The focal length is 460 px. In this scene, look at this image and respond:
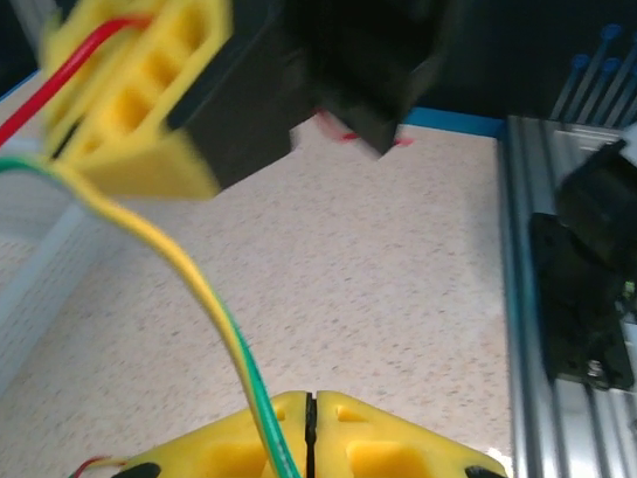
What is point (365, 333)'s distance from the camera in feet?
1.328

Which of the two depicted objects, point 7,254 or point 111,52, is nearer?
point 111,52

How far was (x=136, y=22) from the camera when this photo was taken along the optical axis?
0.349 ft

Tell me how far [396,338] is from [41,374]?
303mm

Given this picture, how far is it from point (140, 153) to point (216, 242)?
37.7 cm

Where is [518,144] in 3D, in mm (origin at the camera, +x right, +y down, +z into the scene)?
(264, -125, 610)

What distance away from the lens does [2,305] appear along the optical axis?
11.44 inches

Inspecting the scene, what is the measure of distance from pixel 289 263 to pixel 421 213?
16.4 centimetres

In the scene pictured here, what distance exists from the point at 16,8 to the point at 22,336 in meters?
0.578

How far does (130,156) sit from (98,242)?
0.392 metres

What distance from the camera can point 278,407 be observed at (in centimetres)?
8.1

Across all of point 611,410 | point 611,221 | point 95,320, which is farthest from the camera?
point 95,320

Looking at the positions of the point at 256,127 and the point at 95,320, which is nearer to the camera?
the point at 256,127

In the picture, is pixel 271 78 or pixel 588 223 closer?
pixel 271 78

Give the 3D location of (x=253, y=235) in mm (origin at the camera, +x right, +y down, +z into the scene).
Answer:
(-70, -4, 483)

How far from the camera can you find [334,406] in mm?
81

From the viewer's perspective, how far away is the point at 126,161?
0.107 metres

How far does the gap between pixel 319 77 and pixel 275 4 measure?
1.64 inches

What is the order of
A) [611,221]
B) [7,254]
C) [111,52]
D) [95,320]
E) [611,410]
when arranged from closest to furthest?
[111,52] < [611,221] < [611,410] < [95,320] < [7,254]

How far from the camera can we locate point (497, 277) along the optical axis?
455mm

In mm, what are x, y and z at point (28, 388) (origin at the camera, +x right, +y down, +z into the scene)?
(-236, 122, 357)

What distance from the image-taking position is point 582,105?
628 mm

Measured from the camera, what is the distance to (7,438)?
1.083 ft
